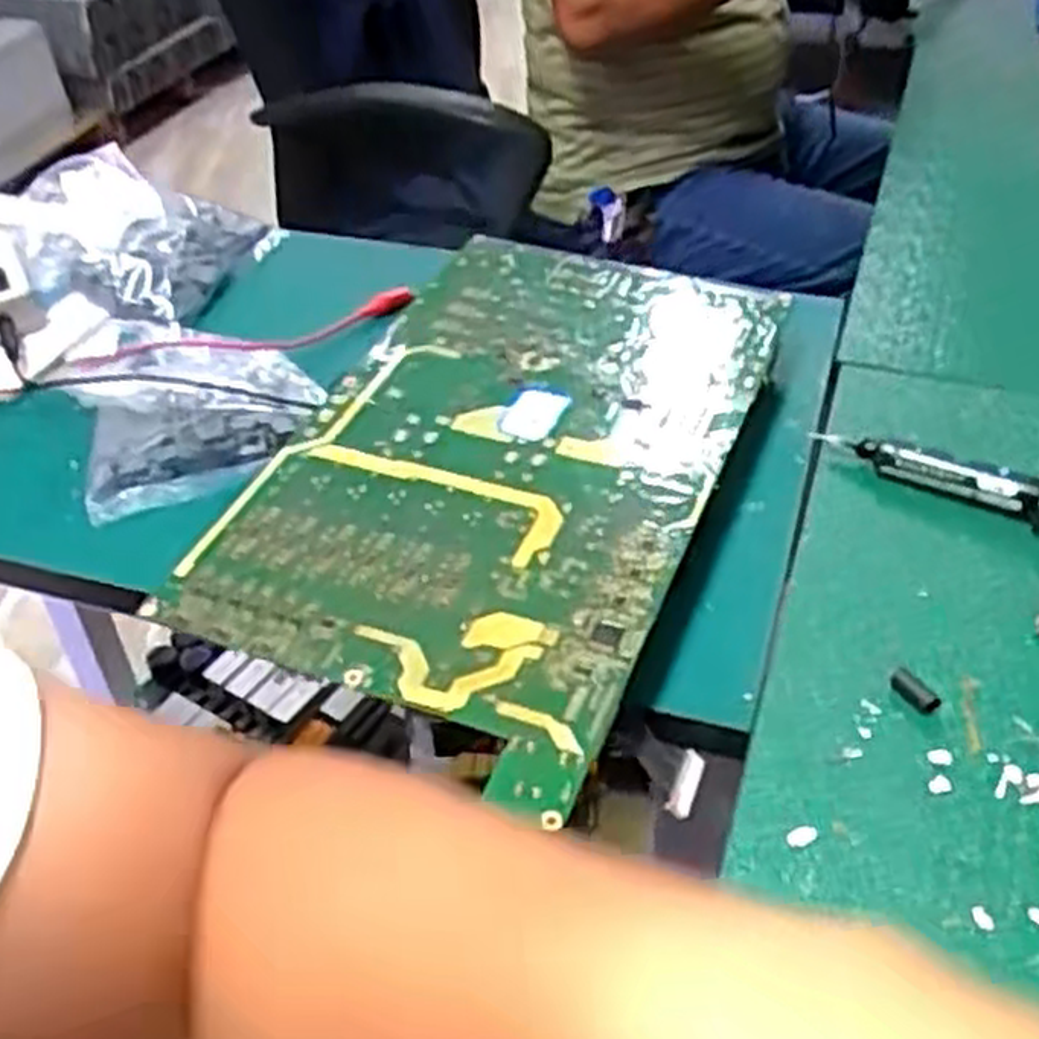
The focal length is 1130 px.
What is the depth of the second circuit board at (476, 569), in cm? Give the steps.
Endpoints: (738, 287), (503, 808)
True size ≈ 27.3 cm
Apparent size = √((738 − 503)² + (808 − 287)²) = 572 px
Depth = focal length × true size / apparent size = 1130 × 27.3 / 572 = 53.9 cm
